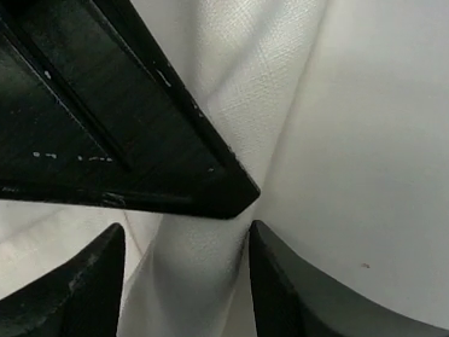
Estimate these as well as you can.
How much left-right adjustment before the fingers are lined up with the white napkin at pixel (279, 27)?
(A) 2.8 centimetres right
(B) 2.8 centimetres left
A
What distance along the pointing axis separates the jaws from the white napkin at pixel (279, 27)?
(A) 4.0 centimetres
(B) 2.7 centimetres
A
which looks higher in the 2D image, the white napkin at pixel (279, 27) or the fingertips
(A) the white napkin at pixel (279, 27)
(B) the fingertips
A
